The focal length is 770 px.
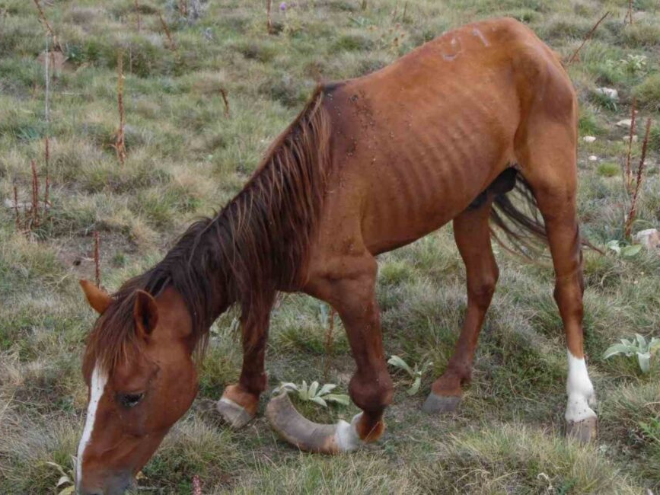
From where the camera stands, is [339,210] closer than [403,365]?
Yes

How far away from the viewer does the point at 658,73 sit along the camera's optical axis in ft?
26.6

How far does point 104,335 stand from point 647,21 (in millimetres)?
9074

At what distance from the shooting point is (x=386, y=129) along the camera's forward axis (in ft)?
10.6

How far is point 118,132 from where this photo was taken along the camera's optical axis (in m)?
6.15

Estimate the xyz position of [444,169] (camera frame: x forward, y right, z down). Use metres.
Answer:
(3.33, 0.50, -0.34)

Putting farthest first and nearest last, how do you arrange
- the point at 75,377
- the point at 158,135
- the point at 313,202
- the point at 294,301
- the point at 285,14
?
1. the point at 285,14
2. the point at 158,135
3. the point at 294,301
4. the point at 75,377
5. the point at 313,202

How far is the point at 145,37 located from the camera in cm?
836

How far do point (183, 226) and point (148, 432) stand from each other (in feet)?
9.63

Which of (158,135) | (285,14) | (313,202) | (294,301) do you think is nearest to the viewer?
(313,202)

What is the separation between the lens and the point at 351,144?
10.3 ft

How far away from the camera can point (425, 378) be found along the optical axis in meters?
3.99

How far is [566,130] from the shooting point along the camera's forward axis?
3571 millimetres

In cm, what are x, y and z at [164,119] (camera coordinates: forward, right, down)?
(695, -149, -115)

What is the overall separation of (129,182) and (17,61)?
3011 mm

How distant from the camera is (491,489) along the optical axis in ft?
9.47

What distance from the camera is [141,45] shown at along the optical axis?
819 cm

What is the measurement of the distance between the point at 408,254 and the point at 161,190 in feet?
6.24

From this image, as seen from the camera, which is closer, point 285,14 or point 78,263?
point 78,263

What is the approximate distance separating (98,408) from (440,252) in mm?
2909

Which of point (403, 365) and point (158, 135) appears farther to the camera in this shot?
point (158, 135)

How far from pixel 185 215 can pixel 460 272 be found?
2.01 m

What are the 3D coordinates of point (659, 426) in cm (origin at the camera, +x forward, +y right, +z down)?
(334, 144, 78)
